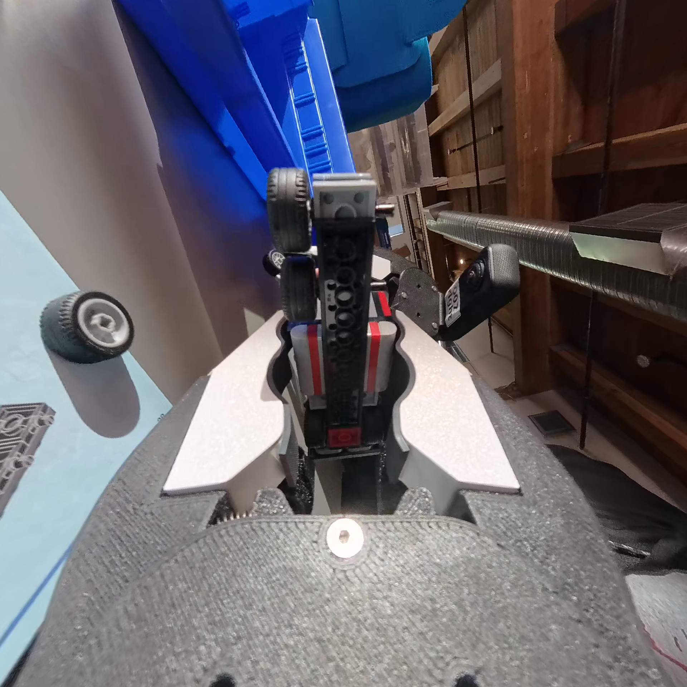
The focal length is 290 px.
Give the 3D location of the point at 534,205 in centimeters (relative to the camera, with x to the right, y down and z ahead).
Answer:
(223.4, -161.3, 338.0)

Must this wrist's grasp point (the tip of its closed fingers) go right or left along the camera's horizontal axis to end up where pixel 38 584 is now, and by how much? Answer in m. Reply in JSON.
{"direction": "left", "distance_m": 0.069}

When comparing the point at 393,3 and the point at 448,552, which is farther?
the point at 393,3

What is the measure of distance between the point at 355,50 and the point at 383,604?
602 millimetres

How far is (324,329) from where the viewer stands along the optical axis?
98 millimetres

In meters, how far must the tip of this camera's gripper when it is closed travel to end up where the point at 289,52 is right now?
0.393

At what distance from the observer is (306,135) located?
1.085 ft

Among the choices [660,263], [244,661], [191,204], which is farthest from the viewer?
[660,263]

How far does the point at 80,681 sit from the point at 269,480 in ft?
0.126

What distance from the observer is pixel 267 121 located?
20.5 cm

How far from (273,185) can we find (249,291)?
154 mm

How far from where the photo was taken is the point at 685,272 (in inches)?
58.37

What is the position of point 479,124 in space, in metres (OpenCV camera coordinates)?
(2.293, -3.685, 4.854)

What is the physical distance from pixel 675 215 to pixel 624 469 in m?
2.685

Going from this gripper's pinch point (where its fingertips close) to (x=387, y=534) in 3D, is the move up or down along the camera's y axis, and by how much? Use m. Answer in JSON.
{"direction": "down", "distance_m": 0.050}

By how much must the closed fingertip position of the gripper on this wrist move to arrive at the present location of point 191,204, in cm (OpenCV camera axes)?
(-8.9, -6.6, 1.7)

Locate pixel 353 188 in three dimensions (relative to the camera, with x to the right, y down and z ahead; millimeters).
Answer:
(2, -39, 73)

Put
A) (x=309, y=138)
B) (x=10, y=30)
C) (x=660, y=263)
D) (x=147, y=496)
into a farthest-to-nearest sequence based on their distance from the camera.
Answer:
(x=660, y=263) → (x=309, y=138) → (x=10, y=30) → (x=147, y=496)

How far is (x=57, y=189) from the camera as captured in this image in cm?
9.2

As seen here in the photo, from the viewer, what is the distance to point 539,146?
3108 millimetres

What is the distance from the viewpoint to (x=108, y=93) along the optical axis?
12.5 centimetres

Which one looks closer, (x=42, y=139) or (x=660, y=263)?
(x=42, y=139)

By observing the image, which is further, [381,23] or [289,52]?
[381,23]

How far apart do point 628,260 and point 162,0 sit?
2438 mm

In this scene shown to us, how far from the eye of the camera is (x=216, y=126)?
216mm

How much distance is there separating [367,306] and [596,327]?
445.5 cm

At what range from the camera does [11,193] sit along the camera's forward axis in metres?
0.079
